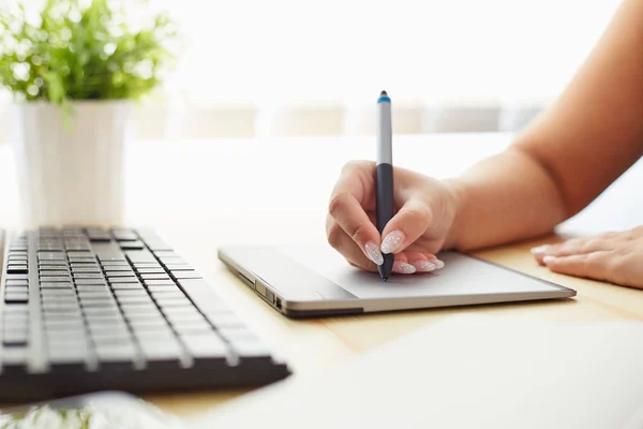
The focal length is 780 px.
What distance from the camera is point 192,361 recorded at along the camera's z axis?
1.38ft

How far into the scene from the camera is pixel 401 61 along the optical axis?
165 cm

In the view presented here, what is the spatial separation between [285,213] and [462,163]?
23.4 inches

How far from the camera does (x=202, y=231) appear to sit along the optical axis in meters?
1.01

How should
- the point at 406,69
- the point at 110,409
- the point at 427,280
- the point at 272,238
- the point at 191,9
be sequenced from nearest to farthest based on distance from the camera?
the point at 110,409
the point at 427,280
the point at 272,238
the point at 191,9
the point at 406,69

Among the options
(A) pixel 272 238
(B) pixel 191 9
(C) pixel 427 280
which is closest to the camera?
(C) pixel 427 280

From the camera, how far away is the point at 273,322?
0.59 metres

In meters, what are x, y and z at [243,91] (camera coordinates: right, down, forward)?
(-0.15, -0.24, 1.49)

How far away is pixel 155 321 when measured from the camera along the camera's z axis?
0.48 meters

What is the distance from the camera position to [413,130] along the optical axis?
1.73 m

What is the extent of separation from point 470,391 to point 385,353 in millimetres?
77

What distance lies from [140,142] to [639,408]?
117 cm

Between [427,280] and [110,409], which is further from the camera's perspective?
[427,280]

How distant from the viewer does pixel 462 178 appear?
0.94m

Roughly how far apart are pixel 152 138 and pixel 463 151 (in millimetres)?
675

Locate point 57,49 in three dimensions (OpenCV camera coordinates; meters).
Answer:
(-0.33, -0.20, 0.96)

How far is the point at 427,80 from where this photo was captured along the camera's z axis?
5.62 feet

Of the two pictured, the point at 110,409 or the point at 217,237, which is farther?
the point at 217,237

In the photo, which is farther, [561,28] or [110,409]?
[561,28]

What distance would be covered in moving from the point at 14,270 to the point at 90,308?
16 centimetres

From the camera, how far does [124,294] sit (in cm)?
56

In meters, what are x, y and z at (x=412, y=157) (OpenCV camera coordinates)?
(0.19, -0.12, 1.63)

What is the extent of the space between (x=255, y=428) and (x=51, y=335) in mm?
147
